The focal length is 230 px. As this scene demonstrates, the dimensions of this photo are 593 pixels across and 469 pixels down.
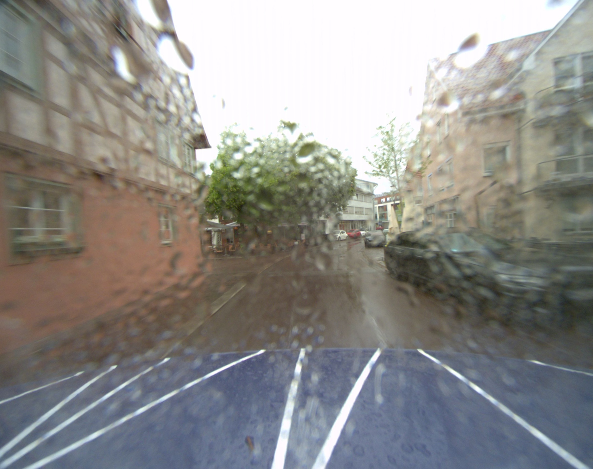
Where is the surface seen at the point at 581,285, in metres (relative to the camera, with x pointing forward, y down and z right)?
(3.03, 0.71, 4.00)

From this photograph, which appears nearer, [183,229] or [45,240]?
[45,240]

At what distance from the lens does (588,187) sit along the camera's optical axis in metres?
7.60

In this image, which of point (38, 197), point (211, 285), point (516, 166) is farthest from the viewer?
point (516, 166)

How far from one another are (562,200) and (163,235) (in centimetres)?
1501

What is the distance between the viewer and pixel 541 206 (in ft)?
28.8

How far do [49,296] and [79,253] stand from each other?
0.83 meters

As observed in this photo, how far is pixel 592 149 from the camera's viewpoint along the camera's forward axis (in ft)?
28.0

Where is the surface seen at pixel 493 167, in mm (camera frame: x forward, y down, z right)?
(10036, -3064, 9007)

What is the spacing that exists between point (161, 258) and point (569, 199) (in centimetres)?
1496

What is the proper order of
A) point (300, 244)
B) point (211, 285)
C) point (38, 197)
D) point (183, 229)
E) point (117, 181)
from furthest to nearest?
point (300, 244)
point (183, 229)
point (211, 285)
point (117, 181)
point (38, 197)

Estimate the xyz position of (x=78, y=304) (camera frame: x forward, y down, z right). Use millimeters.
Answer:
(4330, 1291, -4007)

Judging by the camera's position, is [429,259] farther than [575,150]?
No

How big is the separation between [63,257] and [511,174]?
1478 cm

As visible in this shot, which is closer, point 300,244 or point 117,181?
point 117,181

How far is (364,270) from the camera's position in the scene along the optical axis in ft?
30.9

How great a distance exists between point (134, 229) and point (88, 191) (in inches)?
54.5

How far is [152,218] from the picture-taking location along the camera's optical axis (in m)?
6.61

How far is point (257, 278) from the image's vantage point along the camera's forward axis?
8424 millimetres

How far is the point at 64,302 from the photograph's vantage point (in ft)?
13.4

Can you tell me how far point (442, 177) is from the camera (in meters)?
13.9

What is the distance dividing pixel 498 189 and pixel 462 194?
4.32ft

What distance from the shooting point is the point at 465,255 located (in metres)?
5.61
